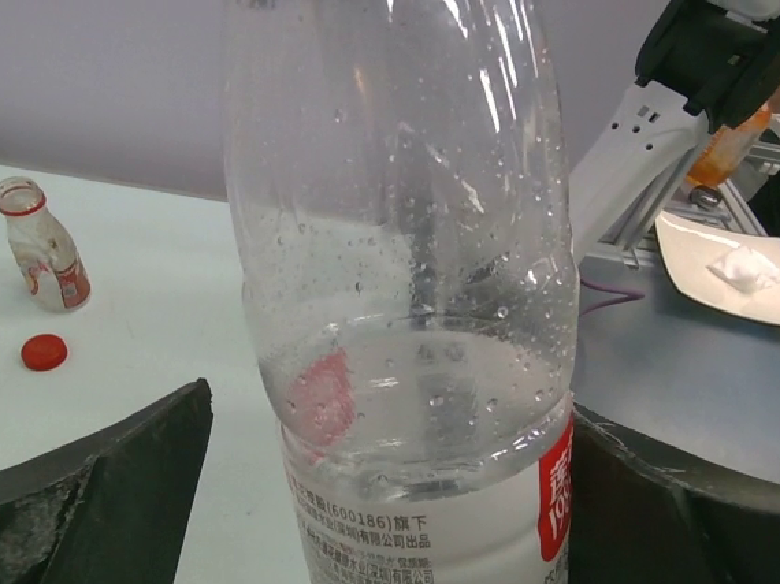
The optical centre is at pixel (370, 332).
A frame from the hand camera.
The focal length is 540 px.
[request] how far is the bottle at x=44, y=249 from the camera along each axis (x forward, y right, z down)? give three numbers in centimeters.
[reply] [52.1, -32.0, -8.1]
[request] Where would the label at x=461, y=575 be in the camera's coordinate system (x forward, y right, z down)? Give x, y, z in centimeters.
[reply] [8.7, 1.5, 4.0]
